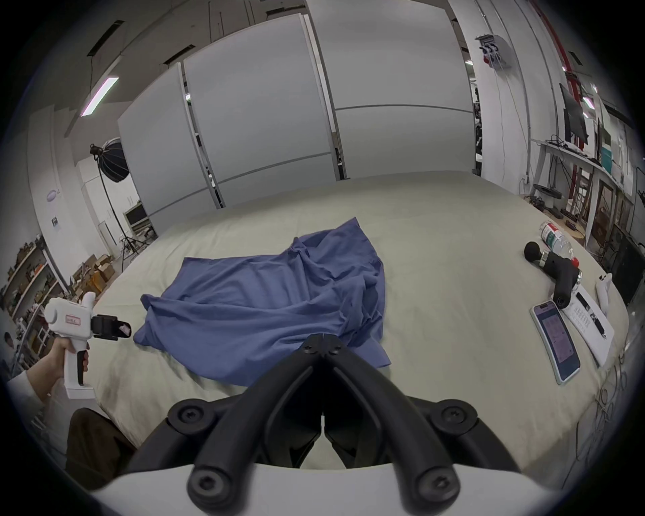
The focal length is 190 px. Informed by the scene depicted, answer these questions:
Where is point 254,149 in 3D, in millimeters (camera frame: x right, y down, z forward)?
(-500, -801, 1204)

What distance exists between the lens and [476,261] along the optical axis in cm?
31.1

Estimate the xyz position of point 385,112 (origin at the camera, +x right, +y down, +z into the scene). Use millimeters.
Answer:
(439, -1020, 1032)

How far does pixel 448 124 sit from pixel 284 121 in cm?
124.9

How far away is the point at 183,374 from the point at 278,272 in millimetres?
281

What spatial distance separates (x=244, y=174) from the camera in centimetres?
130.8

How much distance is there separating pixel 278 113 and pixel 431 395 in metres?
1.54

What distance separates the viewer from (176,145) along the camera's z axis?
1094 millimetres

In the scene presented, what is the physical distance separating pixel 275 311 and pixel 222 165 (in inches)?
57.41

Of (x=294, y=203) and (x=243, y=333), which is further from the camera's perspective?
(x=294, y=203)

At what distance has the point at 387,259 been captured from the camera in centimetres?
37.4

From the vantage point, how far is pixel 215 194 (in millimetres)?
1378

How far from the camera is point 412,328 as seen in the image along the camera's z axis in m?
0.25

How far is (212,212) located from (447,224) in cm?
121.7

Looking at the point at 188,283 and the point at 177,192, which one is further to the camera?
the point at 177,192

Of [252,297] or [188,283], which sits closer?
[252,297]

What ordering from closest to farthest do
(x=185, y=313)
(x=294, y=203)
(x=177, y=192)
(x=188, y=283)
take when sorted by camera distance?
(x=185, y=313)
(x=188, y=283)
(x=294, y=203)
(x=177, y=192)

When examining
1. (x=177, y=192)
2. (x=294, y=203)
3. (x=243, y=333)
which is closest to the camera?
(x=243, y=333)

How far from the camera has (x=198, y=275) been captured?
453 mm

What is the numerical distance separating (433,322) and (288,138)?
138.4 cm

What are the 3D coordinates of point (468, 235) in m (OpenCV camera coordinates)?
(0.359, -0.056, 0.380)

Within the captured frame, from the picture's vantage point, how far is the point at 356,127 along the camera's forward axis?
3.650 feet

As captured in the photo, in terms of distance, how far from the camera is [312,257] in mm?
406
